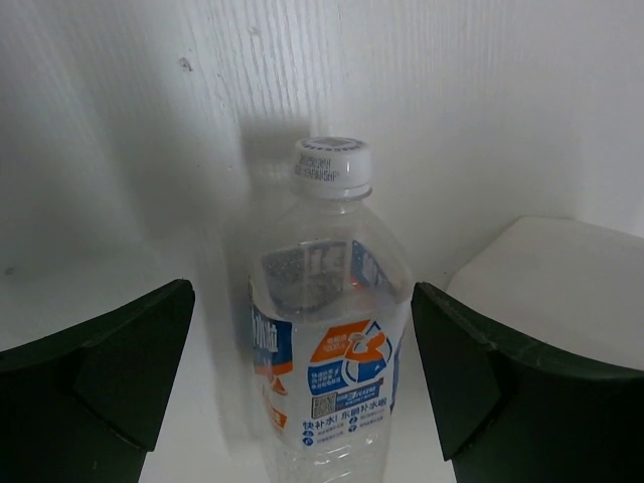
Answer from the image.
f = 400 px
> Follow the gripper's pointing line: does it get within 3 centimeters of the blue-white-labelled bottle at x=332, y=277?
yes
